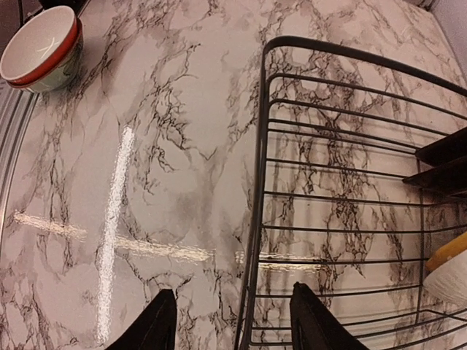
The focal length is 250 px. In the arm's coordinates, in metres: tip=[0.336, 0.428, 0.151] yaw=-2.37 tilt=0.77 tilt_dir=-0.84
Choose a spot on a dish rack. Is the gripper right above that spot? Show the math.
Dish rack: pixel (336, 214)
Going straight down, the gripper lands at: (224, 272)
Gap right in the picture: about 0.114 m
Gap up in the picture: about 0.052 m
Picture right, in the arm's axes = (cos(yaw), sin(yaw)) = (cos(-2.37), sin(-2.37)) = (-0.717, -0.697)
Picture up, in the arm's axes = (-sin(yaw), cos(yaw)) = (0.697, -0.717)
Move = gap right * picture right + gap up * picture up = 0.114 * (-0.717, -0.697) + 0.052 * (0.697, -0.717) = (-0.045, -0.117) m
Goal = tip + move = (0.336, 0.428) + (-0.045, -0.117) = (0.291, 0.311) m
Length of the move = sqrt((-0.045)^2 + (-0.117)^2) = 0.125 m
Lined up (within 0.02 m)? 0.125 >= 0.02, so no
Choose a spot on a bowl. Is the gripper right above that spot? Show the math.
Bowl: pixel (44, 40)
Going straight down, the gripper lands at: (224, 272)
Gap right in the picture: about -0.238 m
Gap up in the picture: about 0.260 m
Picture right, in the arm's axes = (cos(yaw), sin(yaw)) = (cos(-2.37), sin(-2.37)) = (-0.717, -0.697)
Picture up, in the arm's axes = (-sin(yaw), cos(yaw)) = (0.697, -0.717)
Move = gap right * picture right + gap up * picture up = -0.238 * (-0.717, -0.697) + 0.260 * (0.697, -0.717) = (0.352, -0.021) m
Goal = tip + move = (0.336, 0.428) + (0.352, -0.021) = (0.688, 0.407) m
Length of the move = sqrt(0.352^2 + (-0.021)^2) = 0.353 m
Lined up (within 0.02 m)? 0.353 >= 0.02, so no
